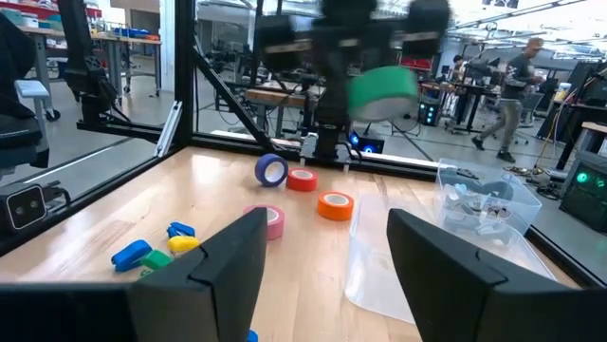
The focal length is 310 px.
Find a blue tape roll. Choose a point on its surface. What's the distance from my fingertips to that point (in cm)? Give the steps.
Where the fingertips would meet: at (333, 224), depth ≈ 10.9 cm
Blue tape roll: at (270, 179), depth ≈ 59.6 cm
Forward = object depth - fingertip depth = 59.6 - 10.9 = 48.7 cm
Right of the fingertips ≈ -7.3 cm
Down from the fingertips ≈ -0.4 cm
Distance = √(forward² + right² + down²) = √(48.7² + (-7.3)² + (-0.4)²) = 49.2 cm
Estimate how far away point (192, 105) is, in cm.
74.9
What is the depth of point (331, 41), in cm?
29.9
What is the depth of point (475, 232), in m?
0.512
